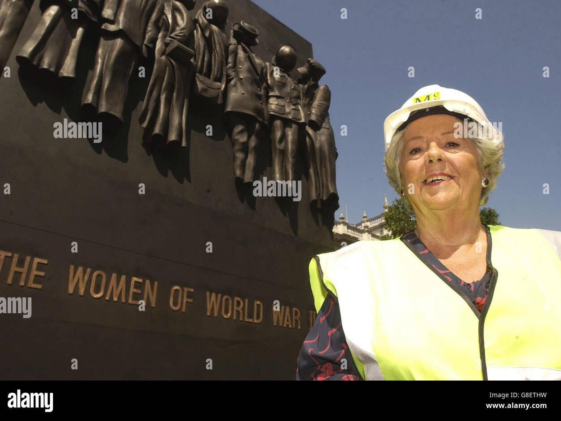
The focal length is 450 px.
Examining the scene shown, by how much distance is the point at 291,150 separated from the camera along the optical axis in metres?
8.19

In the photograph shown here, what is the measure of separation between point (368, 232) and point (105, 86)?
35.3 m

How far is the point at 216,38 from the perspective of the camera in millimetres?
7578

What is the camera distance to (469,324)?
5.37ft

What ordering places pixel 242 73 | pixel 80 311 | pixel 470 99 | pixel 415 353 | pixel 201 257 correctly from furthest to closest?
pixel 242 73 → pixel 201 257 → pixel 80 311 → pixel 470 99 → pixel 415 353

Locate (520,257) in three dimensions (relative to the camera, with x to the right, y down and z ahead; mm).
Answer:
(993, 195, 1874)

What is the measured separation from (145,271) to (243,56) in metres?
4.28

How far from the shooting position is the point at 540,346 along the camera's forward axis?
154 cm

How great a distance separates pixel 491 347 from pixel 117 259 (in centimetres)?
465

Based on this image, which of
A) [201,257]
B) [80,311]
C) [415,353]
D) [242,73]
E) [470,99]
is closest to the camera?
[415,353]

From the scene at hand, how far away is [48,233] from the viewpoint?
192 inches

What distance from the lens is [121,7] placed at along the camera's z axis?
20.1 ft

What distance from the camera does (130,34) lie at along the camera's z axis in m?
6.11

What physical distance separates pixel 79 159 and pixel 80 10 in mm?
1994

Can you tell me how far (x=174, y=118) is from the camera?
21.2 feet

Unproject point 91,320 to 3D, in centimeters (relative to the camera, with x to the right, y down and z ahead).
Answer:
(-208, 121, 495)

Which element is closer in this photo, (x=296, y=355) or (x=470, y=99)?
(x=470, y=99)

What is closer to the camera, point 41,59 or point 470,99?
point 470,99

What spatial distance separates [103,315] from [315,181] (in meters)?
4.85

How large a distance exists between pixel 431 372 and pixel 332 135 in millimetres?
8064

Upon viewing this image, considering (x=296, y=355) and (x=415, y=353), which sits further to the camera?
(x=296, y=355)

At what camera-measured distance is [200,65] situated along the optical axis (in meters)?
7.33

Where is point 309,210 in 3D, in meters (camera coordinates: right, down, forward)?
(0.55, 0.00, 8.51)
